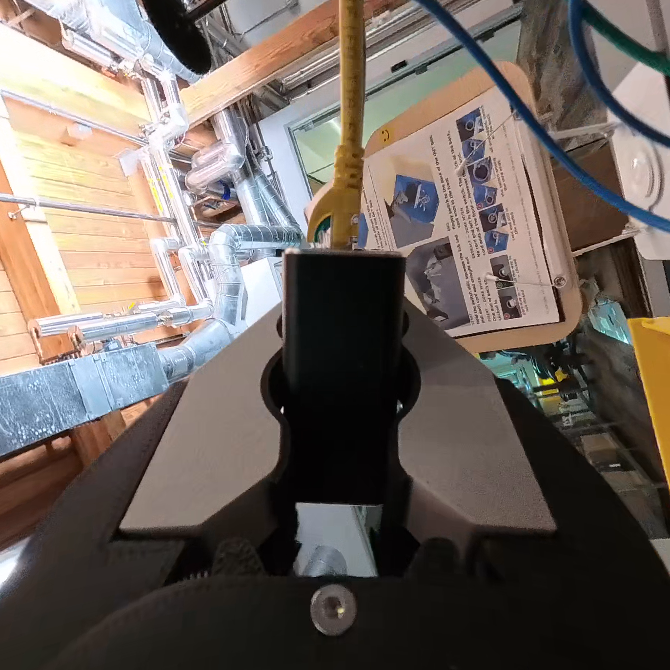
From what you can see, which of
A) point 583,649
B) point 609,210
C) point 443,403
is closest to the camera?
point 583,649

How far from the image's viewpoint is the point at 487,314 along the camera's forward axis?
522 millimetres

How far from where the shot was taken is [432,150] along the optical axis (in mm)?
510

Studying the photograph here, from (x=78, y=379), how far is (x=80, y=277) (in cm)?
117.7

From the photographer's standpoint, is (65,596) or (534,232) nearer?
(65,596)

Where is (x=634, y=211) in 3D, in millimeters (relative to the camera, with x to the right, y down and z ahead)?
(215, -88, 274)

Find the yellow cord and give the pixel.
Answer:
[349, 70]

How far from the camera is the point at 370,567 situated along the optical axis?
3.334 m

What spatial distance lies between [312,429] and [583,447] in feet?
15.254

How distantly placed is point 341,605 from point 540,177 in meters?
0.487

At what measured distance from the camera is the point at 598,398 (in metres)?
4.675

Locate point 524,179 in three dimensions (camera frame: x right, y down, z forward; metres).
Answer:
(0.218, -0.178, 0.443)

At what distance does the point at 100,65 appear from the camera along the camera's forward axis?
291.8 centimetres

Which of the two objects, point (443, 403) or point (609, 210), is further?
point (609, 210)

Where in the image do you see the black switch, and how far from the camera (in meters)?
[342,353], 0.091 meters

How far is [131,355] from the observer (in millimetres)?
2263

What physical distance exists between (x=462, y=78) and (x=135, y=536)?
56.1cm

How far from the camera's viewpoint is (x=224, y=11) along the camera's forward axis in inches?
186.86

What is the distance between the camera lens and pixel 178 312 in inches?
104.25
